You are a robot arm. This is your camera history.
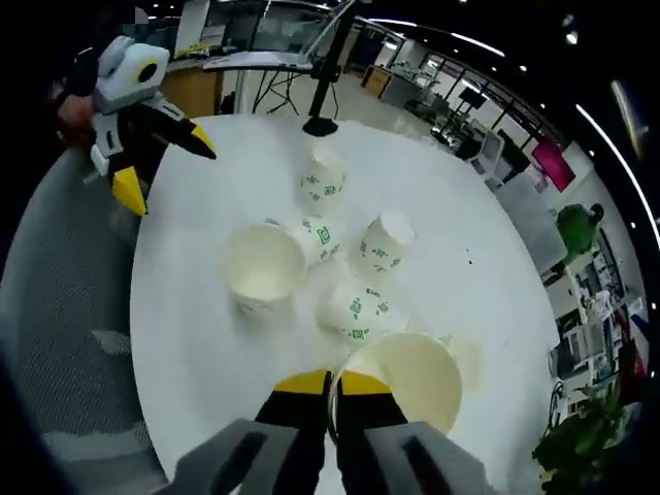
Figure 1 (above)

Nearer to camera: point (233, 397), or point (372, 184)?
Point (233, 397).
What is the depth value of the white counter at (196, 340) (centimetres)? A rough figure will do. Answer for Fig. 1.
19 cm.
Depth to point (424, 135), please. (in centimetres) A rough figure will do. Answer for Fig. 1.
312 cm.
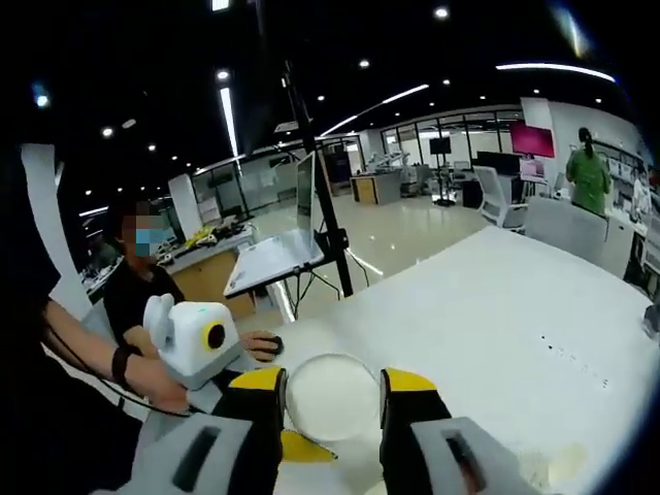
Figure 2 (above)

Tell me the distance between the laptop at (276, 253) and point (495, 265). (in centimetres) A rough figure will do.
71 cm.
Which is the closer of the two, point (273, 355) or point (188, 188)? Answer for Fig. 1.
Point (273, 355).
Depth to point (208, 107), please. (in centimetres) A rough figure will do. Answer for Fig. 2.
252 cm.
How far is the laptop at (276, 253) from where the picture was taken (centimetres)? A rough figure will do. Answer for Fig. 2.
64 cm.
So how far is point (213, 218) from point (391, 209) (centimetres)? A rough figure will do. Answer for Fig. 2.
424 cm.
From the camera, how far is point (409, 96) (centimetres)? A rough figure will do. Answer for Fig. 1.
337 cm.
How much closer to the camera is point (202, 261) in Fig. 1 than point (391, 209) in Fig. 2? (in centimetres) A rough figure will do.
393 cm.
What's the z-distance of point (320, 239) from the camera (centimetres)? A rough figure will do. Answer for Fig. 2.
68 cm.
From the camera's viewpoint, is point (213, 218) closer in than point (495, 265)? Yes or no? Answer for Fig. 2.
No.
